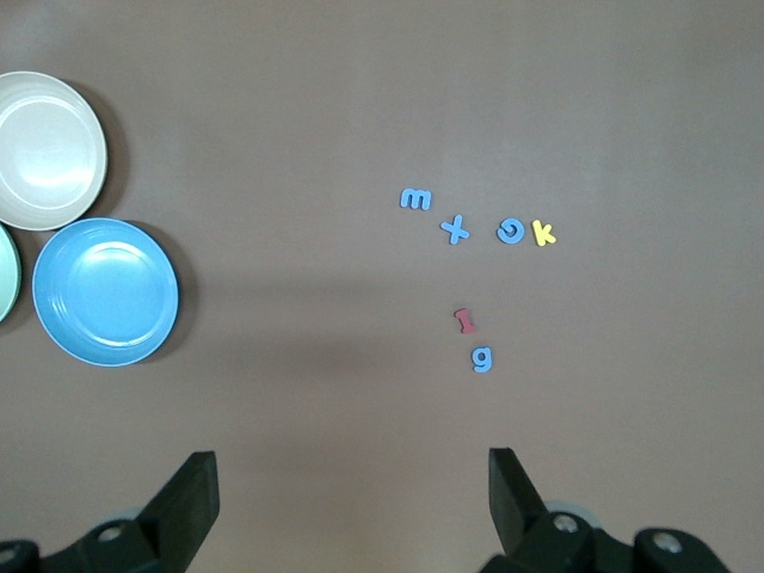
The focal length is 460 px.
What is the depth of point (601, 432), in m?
0.62
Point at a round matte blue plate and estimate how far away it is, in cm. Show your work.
Position in the image: (104, 285)
Edges: (105, 219), (105, 365)
Span in the image = 365 − 219 = 146 px
Physical span ≈ 19.8 cm
Distance = focal length × physical span / span in the image = 460 × 19.8 / 146 = 62.4 cm
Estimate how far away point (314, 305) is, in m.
0.62
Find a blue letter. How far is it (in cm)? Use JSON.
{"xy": [412, 197], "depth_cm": 59.2}
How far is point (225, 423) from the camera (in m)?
0.64
